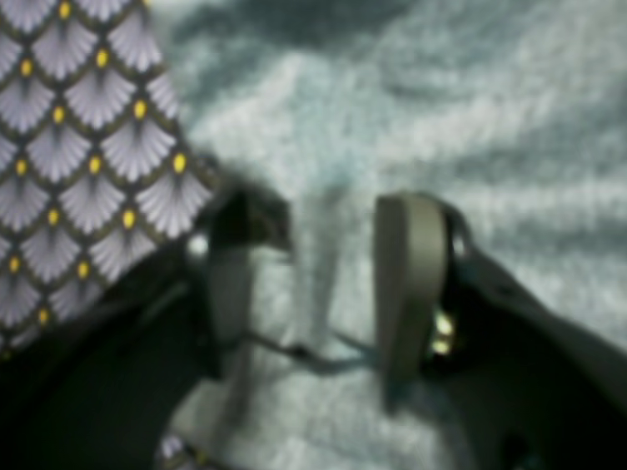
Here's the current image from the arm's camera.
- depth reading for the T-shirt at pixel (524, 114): 107 mm.
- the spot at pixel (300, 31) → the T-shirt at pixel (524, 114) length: 57 mm.
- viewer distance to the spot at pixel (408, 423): 126 mm.
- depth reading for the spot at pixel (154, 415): 84 mm.
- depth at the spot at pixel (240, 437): 139 mm.
